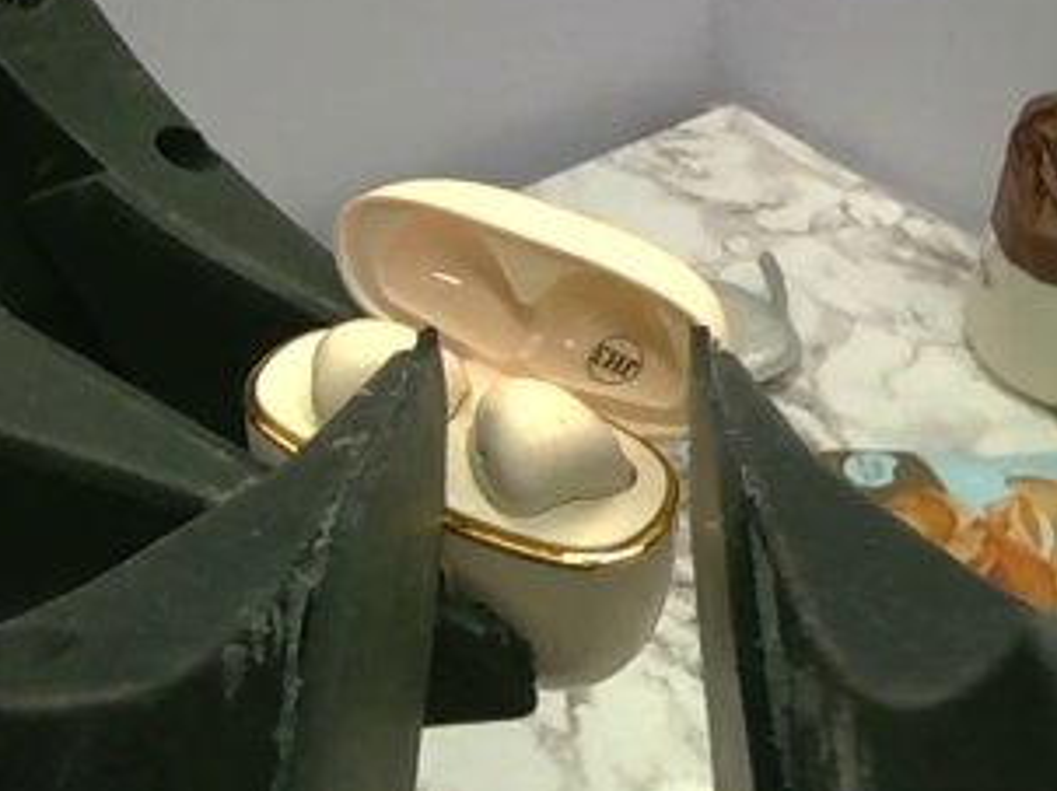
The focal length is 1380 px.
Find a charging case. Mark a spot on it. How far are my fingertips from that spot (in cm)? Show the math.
Where the fingertips would meet: pixel (565, 388), depth ≈ 14.9 cm
Charging case: pixel (554, 295), depth ≈ 16.1 cm
Forward = object depth − fingertip depth = 16.1 − 14.9 = 1.2 cm
Right of the fingertips ≈ -0.2 cm
Down from the fingertips ≈ -0.9 cm
Straight-line distance = √(forward² + right² + down²) = √(1.2² + (-0.2)² + (-0.9)²) = 1.5 cm
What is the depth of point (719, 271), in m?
0.870
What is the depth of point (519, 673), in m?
0.147
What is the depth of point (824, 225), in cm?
91.2
